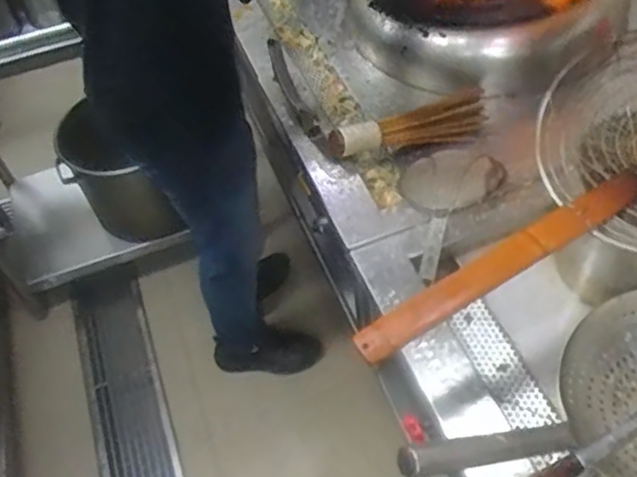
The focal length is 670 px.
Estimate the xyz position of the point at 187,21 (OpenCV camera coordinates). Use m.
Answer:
(-0.219, -0.364, 1.121)

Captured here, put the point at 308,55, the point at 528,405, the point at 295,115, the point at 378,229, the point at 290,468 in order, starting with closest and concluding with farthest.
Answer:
the point at 528,405 < the point at 378,229 < the point at 295,115 < the point at 308,55 < the point at 290,468

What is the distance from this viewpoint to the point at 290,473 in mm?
1714

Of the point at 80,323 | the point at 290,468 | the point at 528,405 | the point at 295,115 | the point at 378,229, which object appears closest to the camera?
the point at 528,405

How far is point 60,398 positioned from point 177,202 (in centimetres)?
88.5

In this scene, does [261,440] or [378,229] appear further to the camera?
[261,440]

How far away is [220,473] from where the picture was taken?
1.770 m

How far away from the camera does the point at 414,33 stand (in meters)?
1.196

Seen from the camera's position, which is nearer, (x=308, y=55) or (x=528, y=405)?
(x=528, y=405)

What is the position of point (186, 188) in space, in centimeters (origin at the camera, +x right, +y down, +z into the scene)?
(-25.5, -9.7, 129.8)

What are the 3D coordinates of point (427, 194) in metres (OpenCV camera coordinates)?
(0.169, -0.069, 1.041)

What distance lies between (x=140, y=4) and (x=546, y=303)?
734 mm

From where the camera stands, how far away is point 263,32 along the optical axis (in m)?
1.417

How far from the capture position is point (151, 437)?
5.769 feet

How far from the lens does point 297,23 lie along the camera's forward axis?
141.2 centimetres

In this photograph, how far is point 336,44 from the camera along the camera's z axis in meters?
1.371

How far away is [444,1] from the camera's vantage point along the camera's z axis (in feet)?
3.811

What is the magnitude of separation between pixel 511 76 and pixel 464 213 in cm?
38.3

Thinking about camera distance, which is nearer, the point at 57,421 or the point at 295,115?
the point at 295,115

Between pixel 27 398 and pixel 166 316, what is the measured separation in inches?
17.11

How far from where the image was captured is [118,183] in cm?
168.8

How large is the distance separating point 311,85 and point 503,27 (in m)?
0.368

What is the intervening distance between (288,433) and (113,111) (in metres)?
0.932
